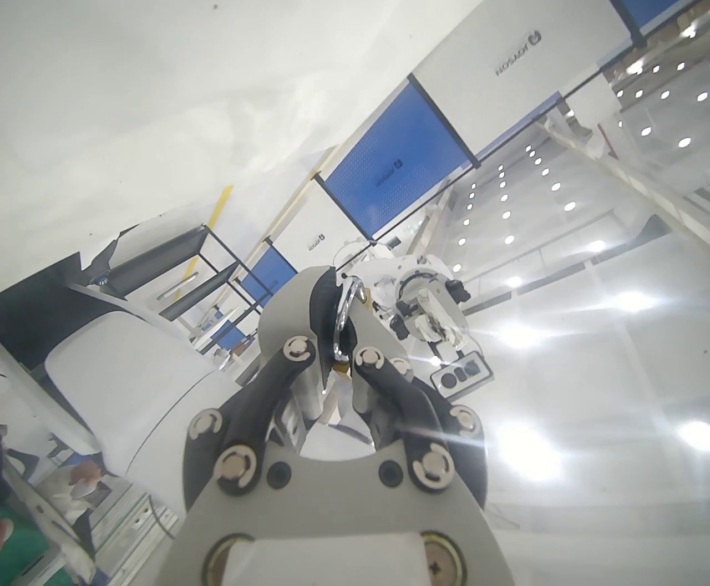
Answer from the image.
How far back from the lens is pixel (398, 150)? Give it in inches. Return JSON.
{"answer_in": 115.8}
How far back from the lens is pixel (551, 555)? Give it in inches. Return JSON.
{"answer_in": 127.0}
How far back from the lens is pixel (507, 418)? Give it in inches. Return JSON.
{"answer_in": 173.5}
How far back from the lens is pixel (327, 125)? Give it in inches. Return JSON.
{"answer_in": 16.4}
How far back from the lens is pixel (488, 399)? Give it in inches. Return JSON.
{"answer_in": 184.7}
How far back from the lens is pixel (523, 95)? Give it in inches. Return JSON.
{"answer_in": 87.2}
